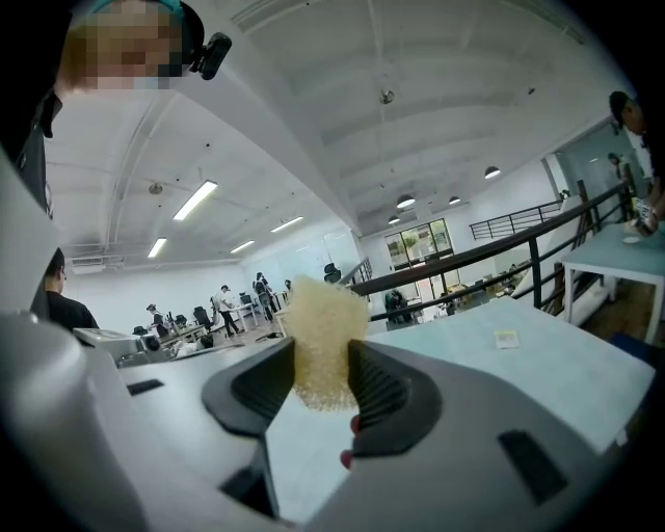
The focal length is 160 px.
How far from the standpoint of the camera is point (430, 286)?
539.1 cm

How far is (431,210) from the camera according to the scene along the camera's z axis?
5.393 meters

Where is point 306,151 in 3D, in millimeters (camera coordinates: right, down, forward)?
(-183, -1018, 1222)

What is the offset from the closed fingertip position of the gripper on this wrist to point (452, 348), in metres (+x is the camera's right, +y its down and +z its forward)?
(0.472, 0.258, 0.338)

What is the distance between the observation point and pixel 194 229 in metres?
3.799

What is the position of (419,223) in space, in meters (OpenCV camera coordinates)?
(3.643, -1.596, 5.529)

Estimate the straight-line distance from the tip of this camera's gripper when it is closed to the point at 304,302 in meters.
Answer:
0.027

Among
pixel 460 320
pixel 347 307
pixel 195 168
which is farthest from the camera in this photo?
pixel 195 168

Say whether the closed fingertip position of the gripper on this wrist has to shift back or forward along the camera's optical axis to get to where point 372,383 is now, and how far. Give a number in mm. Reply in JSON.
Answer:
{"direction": "back", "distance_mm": 32}

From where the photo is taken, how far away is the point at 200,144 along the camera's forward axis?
173.6 centimetres

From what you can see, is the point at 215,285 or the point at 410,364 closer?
the point at 410,364

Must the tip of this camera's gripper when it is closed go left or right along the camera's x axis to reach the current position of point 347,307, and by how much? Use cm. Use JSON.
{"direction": "right", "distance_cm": 2.2}

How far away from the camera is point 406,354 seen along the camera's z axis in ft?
0.237

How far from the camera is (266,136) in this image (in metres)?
0.892

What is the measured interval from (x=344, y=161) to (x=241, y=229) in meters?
3.887

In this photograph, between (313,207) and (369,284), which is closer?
(369,284)

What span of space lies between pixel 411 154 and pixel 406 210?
2633 millimetres

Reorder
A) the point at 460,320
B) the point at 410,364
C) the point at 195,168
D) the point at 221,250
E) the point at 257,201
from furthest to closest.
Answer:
1. the point at 221,250
2. the point at 257,201
3. the point at 195,168
4. the point at 460,320
5. the point at 410,364

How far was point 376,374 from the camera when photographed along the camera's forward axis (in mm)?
71

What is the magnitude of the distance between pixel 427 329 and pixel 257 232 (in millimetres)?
5841

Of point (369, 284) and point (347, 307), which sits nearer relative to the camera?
point (347, 307)

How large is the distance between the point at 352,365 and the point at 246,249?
6.663m

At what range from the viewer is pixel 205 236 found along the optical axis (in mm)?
4405

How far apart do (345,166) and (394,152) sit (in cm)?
132.3

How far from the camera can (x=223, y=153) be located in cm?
212.4

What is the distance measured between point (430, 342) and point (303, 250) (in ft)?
16.574

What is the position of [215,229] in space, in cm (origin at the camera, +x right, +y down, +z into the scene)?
(-348.2, -111.4, 427.3)
